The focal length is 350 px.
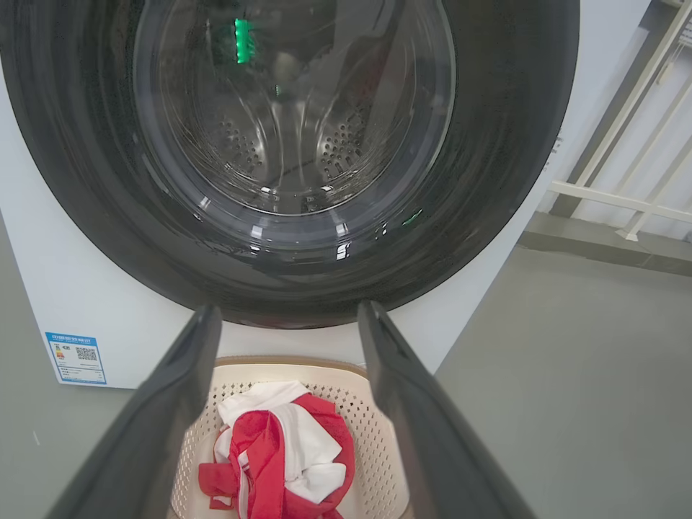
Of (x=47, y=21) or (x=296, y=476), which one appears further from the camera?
(x=296, y=476)

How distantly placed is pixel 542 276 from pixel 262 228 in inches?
47.76

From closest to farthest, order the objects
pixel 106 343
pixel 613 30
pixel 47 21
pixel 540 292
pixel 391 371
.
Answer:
pixel 391 371, pixel 47 21, pixel 613 30, pixel 106 343, pixel 540 292

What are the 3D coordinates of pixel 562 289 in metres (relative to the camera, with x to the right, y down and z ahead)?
(0.744, 0.106, 1.291)

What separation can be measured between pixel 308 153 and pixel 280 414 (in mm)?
319

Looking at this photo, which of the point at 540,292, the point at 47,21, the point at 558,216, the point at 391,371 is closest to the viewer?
the point at 391,371

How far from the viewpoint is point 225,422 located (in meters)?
0.488

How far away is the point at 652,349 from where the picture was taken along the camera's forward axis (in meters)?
1.100

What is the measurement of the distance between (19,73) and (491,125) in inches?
16.29

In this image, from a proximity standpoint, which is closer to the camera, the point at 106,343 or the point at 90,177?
the point at 90,177

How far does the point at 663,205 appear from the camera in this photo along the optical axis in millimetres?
1563

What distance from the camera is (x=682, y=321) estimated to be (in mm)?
1318

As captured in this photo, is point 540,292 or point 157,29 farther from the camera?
point 540,292

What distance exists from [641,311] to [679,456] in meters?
0.657

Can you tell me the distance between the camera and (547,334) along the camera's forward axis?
40.69 inches

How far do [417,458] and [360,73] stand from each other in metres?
0.359

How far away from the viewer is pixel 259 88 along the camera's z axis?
1.158ft

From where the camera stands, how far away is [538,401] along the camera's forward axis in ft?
2.617

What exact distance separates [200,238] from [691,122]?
1.827m

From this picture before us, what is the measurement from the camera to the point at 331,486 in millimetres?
410

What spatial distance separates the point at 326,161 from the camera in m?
0.400

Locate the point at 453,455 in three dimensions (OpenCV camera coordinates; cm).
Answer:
(1.8, 3.3, 5.9)

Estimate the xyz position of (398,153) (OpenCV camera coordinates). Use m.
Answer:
(0.057, -0.114, 0.393)
